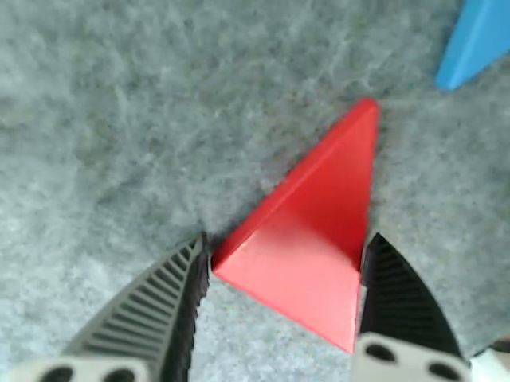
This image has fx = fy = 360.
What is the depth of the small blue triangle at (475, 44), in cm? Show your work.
Actual size: about 1.2 cm
Opposite edges: (453, 36), (502, 55)
Apparent size = sqrt((502 - 453)^2 + (55 - 36)^2) = 53 px
Distance = focal length * actual size / apparent size = 360 * 1.2 / 53 = 8.2 cm
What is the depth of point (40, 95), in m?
0.084
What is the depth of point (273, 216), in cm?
9.9
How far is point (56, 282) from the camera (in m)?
0.109
